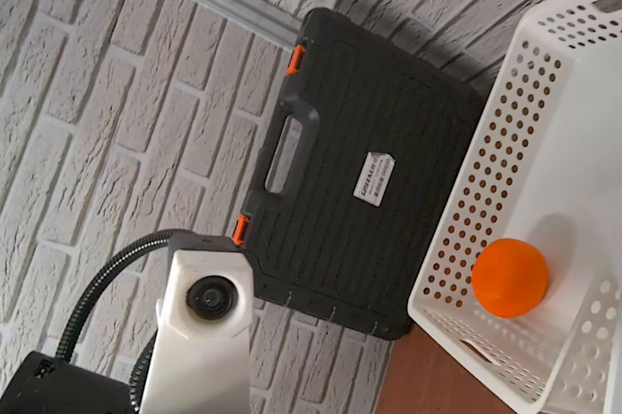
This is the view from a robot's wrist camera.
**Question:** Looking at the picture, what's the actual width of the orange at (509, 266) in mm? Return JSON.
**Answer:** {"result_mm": 72}

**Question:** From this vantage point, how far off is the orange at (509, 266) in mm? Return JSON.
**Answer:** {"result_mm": 470}

